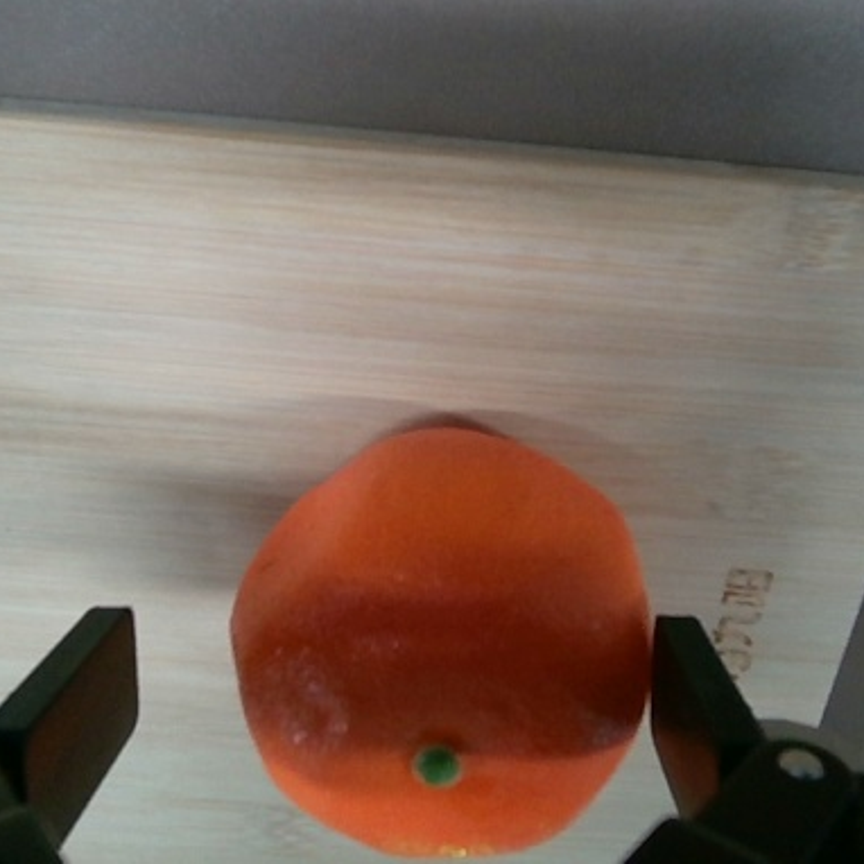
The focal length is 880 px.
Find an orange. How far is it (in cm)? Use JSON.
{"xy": [439, 666], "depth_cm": 13.2}
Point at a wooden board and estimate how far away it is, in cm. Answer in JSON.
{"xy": [173, 344], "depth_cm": 17.0}
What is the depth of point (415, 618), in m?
0.134
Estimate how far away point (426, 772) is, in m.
0.132
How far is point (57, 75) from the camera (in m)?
0.163
